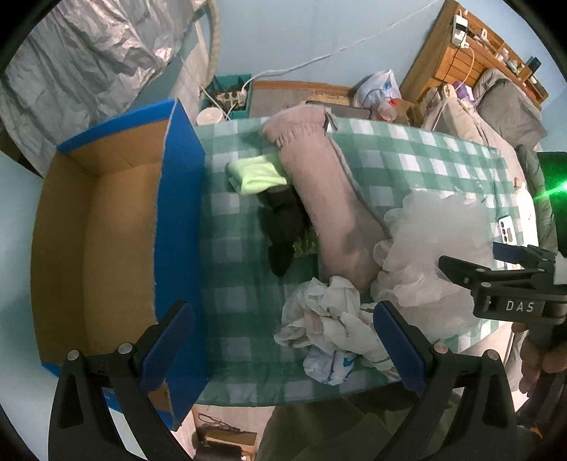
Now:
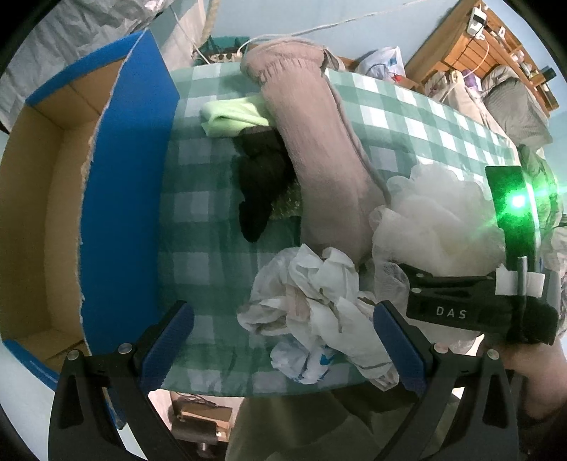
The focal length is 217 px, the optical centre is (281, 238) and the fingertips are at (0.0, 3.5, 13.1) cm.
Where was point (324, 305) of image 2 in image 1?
[334, 319]
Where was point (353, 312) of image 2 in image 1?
[355, 322]
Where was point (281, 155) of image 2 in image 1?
[299, 207]
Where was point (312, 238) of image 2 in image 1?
[327, 270]
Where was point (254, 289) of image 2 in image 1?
[283, 315]
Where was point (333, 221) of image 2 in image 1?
[343, 255]
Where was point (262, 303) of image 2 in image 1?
[289, 325]
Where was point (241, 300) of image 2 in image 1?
[273, 323]
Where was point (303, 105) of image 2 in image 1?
[312, 169]
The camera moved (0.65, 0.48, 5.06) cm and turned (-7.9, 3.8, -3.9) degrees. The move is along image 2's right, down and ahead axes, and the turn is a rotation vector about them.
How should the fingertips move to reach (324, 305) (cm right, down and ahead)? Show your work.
Same point in image 1: (334, 319)
Lens distortion: too large to triangulate
Depth by eye ≈ 12.7 cm
Right of the camera ≈ 2.6 cm
Down from the camera ≈ 4.1 cm
Offset = (right, down, depth) - fingertips = (2.6, 4.1, 12.7) - (0.0, 3.5, 13.1) = (2.6, 0.6, -0.4) cm
Between the fingers? maybe
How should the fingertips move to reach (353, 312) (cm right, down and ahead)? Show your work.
Same point in image 1: (355, 322)
Lens distortion: too large to triangulate
Depth by eye ≈ 12.3 cm
Right of the camera ≈ 4.4 cm
Down from the camera ≈ 4.5 cm
Offset = (right, down, depth) - fingertips = (4.4, 4.5, 12.3) - (0.0, 3.5, 13.1) = (4.4, 1.0, -0.8) cm
Between the fingers? maybe
